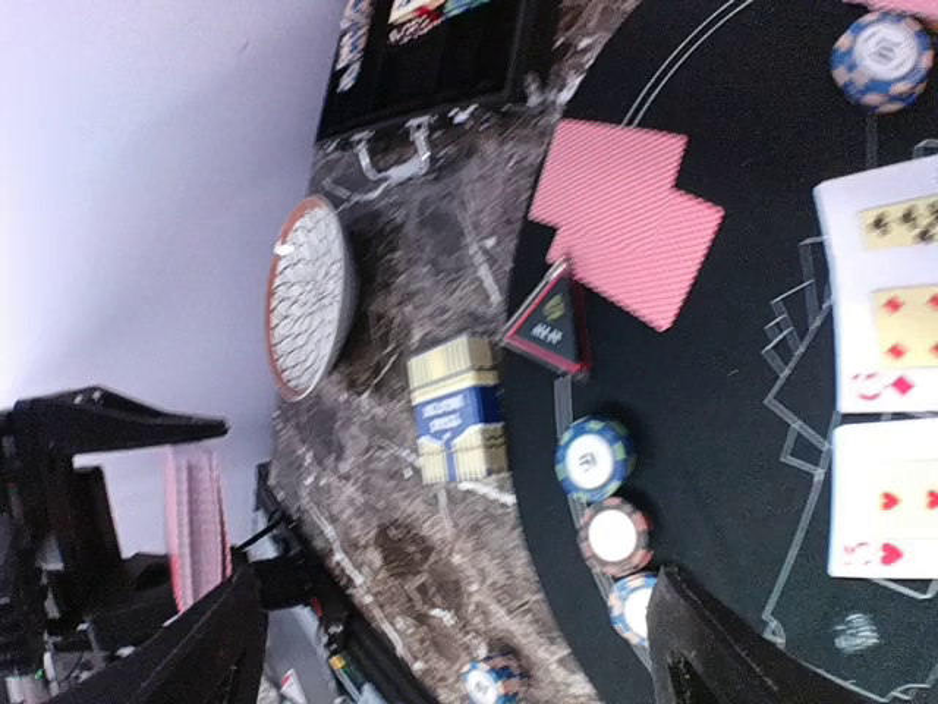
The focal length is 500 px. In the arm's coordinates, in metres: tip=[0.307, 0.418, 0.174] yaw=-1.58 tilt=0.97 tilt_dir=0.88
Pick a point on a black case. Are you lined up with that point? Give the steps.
Black case: at (474, 59)
Going straight down, the gripper lands at: (724, 490)
Error right in the picture ~ -0.137 m
Error up in the picture ~ 0.280 m
Picture right, in the arm's axes = (cos(yaw), sin(yaw)) = (cos(-1.58), sin(-1.58)) = (-0.009, -1.000)
Picture up, in the arm's axes = (-sin(yaw), cos(yaw)) = (1.000, -0.009)
Move = error right * picture right + error up * picture up = -0.137 * (-0.009, -1.000) + 0.280 * (1.000, -0.009) = (0.281, 0.134) m
New position = tip + move = (0.307, 0.418) + (0.281, 0.134) = (0.588, 0.552) m
Length of the move = sqrt(0.281**2 + 0.134**2) = 0.311 m
Lined up (within 0.02 m)? 0.311 >= 0.02, so no
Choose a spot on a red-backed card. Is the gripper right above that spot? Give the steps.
Red-backed card: at (610, 175)
Going straight down, the gripper lands at: (724, 490)
Error right in the picture ~ -0.050 m
Error up in the picture ~ 0.162 m
Picture right, in the arm's axes = (cos(yaw), sin(yaw)) = (cos(-1.58), sin(-1.58)) = (-0.009, -1.000)
Picture up, in the arm's axes = (-sin(yaw), cos(yaw)) = (1.000, -0.009)
Move = error right * picture right + error up * picture up = -0.050 * (-0.009, -1.000) + 0.162 * (1.000, -0.009) = (0.162, 0.049) m
New position = tip + move = (0.307, 0.418) + (0.162, 0.049) = (0.469, 0.467) m
Length of the move = sqrt(0.162**2 + 0.049**2) = 0.169 m
Lined up (within 0.02 m)? 0.169 >= 0.02, so no
